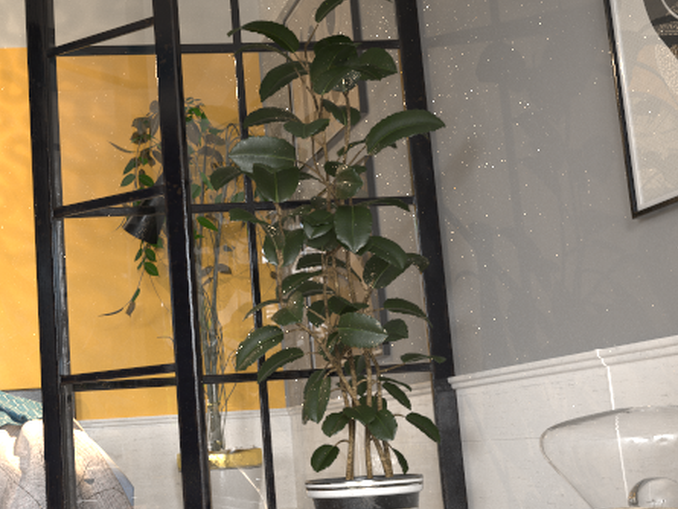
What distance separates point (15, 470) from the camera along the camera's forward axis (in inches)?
187

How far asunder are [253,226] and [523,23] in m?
1.19

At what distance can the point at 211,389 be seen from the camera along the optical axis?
14.8 ft

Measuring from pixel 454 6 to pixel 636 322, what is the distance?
1.51 meters

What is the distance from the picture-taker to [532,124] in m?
3.96

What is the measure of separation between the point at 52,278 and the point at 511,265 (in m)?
1.47

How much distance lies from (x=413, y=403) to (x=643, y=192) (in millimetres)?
1594

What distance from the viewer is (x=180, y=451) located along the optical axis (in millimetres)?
4062

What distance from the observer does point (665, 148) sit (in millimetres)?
3185

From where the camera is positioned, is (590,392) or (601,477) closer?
(601,477)

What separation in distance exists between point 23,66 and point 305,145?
3.00 metres

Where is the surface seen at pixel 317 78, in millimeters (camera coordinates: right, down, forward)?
(-65, -532, 4070)

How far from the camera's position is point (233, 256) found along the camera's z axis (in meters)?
4.59

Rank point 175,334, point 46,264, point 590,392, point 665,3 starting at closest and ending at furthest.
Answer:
point 665,3, point 590,392, point 175,334, point 46,264

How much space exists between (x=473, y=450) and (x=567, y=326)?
91 cm

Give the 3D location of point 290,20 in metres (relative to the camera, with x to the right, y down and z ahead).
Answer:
(-0.17, -0.83, 4.77)

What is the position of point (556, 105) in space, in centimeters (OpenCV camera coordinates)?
(59, -41, 379)

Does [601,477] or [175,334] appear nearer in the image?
[601,477]

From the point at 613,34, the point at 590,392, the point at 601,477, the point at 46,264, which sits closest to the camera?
the point at 601,477

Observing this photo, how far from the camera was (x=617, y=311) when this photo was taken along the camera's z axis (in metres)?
3.51

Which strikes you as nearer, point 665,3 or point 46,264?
point 665,3

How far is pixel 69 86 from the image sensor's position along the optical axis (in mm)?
4429

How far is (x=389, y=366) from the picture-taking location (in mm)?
4666
